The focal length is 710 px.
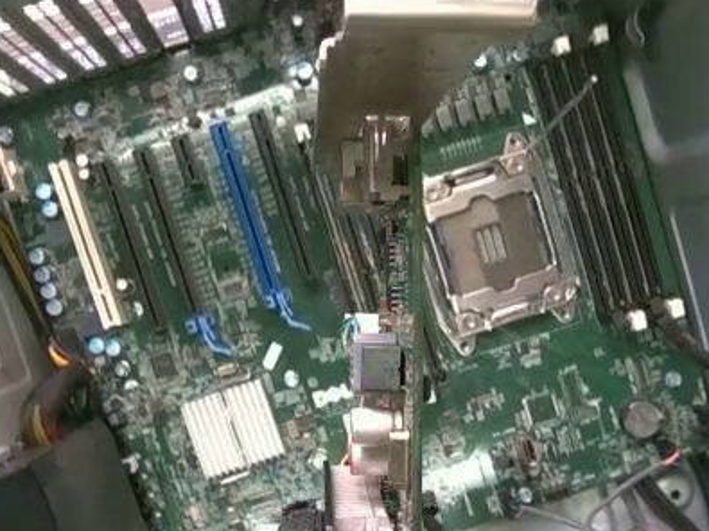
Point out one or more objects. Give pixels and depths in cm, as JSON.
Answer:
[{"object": "green motherboard", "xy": [537, 391], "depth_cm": 37.8}]

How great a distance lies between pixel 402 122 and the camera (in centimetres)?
12.4

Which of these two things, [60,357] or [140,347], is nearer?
[60,357]

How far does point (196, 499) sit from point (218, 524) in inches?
0.70

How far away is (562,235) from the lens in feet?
1.25

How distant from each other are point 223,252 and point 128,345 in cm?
6.9

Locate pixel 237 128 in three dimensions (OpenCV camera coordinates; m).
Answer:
(-0.060, -0.070, 0.367)

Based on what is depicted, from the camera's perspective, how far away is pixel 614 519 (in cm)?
39.7

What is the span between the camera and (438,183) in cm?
37.0

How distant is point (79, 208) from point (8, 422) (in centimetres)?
11.1

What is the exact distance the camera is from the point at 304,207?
0.37 m

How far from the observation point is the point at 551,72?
1.239 ft

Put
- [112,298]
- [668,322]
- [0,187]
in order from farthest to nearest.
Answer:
[668,322] > [112,298] > [0,187]

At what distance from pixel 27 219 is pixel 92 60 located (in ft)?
0.29

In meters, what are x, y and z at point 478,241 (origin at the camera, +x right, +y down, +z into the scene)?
(0.064, -0.012, 0.374)

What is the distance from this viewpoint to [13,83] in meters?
0.33

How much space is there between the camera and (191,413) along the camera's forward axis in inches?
13.96

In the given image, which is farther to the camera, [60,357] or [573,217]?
[573,217]
